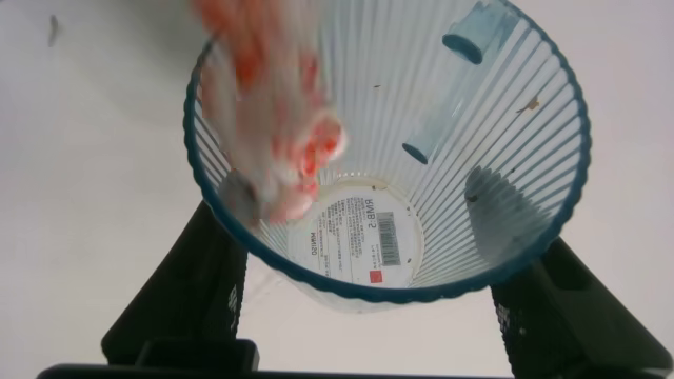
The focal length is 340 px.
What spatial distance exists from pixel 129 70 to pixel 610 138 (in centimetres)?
32.2

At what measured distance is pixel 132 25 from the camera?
0.628 feet

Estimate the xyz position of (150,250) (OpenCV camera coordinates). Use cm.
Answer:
(-13.2, 4.1, 24.3)

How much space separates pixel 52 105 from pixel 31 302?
5.54 inches

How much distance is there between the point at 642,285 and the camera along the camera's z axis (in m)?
0.281

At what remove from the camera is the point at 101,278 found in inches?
9.60

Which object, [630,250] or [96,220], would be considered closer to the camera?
[96,220]

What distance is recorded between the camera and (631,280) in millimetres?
279

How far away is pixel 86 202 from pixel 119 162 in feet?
0.121

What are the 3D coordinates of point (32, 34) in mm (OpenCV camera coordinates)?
(-172, -91, 193)

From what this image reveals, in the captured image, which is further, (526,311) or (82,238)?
(82,238)

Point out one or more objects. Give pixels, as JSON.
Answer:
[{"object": "cup", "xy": [390, 158]}]

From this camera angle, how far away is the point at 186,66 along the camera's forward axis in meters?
0.204

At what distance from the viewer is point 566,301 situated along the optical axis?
0.074m

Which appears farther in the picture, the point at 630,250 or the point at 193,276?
the point at 630,250

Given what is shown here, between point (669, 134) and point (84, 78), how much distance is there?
1.291 feet

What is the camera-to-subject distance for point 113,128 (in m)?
0.216

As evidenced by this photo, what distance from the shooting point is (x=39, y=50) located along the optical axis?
19.7 centimetres
